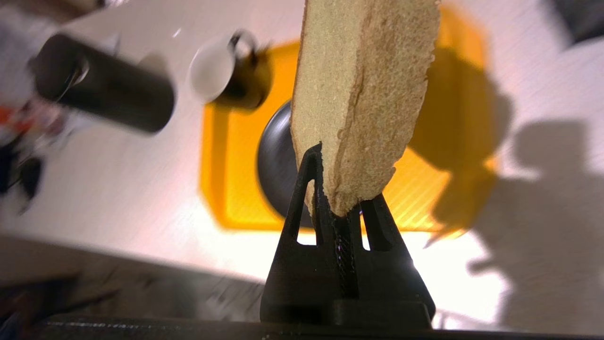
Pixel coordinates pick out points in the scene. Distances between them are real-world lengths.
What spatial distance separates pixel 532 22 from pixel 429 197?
215 mm

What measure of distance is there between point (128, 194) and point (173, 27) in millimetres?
347

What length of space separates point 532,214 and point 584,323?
0.337 feet

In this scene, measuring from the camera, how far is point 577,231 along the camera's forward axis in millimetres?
286

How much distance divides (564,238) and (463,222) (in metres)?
0.087

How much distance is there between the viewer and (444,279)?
1.095 feet

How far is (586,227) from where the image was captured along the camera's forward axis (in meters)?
0.283

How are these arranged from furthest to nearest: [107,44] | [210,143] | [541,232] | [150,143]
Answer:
[107,44] → [150,143] → [210,143] → [541,232]

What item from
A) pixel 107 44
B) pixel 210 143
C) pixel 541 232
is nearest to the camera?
pixel 541 232

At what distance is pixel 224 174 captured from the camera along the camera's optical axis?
503mm

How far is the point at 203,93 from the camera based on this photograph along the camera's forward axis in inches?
17.22

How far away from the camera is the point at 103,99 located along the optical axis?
1.688 feet

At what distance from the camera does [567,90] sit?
0.301 metres

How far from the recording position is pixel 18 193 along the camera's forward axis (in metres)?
0.868

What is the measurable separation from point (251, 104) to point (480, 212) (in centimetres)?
34.7

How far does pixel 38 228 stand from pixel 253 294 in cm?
84.2

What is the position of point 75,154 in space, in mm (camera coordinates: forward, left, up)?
(737, 553, 42)

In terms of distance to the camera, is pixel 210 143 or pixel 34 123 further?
pixel 34 123

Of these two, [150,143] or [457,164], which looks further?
[150,143]

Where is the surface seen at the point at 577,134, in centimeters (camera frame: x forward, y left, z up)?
(29.4, -26.6, 3.5)

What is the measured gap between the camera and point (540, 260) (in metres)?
0.296

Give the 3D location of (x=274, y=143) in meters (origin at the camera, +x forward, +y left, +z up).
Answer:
(0.448, 0.042, 0.040)
